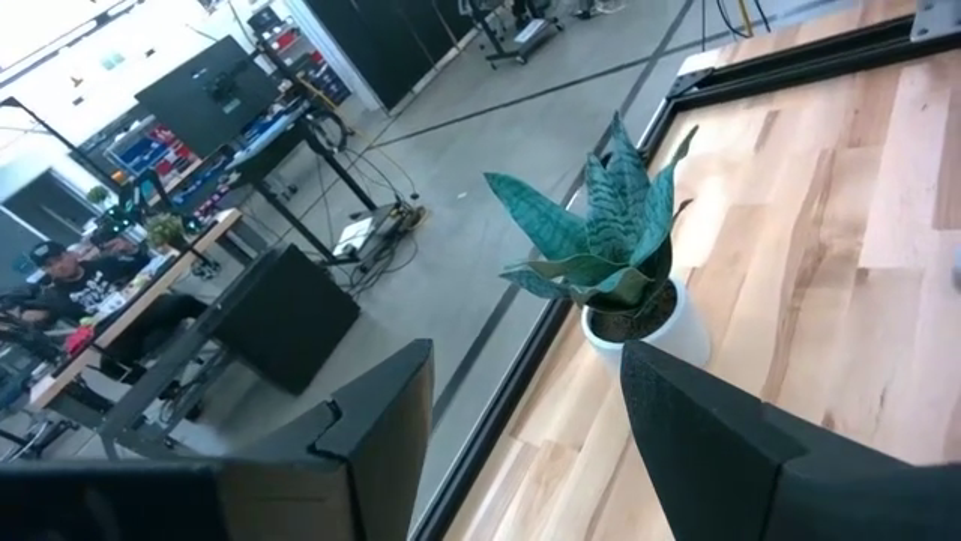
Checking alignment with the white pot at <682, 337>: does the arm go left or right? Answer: right
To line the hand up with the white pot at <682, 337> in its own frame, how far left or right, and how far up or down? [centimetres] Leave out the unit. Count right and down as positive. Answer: (15.6, 13.5)
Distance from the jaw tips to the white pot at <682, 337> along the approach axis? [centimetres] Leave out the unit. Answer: 27.2
